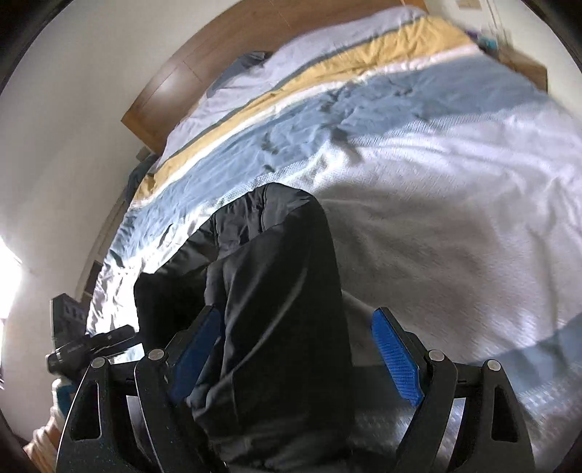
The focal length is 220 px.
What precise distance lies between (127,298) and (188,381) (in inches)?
24.93

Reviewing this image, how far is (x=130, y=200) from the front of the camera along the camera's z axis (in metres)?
1.25

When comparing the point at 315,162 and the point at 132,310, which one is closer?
the point at 315,162

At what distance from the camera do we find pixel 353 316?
184 mm

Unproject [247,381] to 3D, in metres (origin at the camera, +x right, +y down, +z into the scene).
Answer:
(-0.028, 0.078, 0.114)

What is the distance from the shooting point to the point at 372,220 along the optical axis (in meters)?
0.23

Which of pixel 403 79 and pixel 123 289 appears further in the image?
pixel 123 289

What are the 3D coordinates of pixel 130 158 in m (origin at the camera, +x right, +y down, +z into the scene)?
(-1.304, -0.714, 1.316)

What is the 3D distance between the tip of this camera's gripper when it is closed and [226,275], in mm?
49

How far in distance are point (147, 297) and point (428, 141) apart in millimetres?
414

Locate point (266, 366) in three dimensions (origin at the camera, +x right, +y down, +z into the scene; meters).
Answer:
(-0.017, 0.067, 0.117)

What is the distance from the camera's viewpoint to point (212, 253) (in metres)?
0.29

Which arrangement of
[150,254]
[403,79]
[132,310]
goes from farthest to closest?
1. [150,254]
2. [132,310]
3. [403,79]

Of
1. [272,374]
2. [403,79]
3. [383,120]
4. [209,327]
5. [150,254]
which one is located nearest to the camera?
[209,327]

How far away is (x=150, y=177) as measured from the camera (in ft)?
3.36

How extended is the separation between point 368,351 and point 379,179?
0.640 feet

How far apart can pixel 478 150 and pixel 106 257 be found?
4.102 feet

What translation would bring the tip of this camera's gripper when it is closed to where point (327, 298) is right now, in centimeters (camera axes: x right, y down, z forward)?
(1.9, -0.6, 0.7)

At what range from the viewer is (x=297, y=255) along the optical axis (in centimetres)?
13.4

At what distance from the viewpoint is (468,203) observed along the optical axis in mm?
176

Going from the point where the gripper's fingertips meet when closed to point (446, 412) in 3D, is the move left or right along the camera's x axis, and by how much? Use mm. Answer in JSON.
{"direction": "right", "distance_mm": 43}

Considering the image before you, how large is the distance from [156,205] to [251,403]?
0.88 m

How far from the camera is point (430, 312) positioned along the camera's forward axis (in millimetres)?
153

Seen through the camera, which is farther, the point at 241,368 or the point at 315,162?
the point at 315,162

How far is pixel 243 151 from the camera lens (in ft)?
1.71

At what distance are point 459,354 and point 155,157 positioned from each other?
1.80 metres

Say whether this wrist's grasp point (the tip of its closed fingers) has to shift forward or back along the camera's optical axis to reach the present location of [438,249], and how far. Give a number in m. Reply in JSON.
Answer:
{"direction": "forward", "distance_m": 0.045}
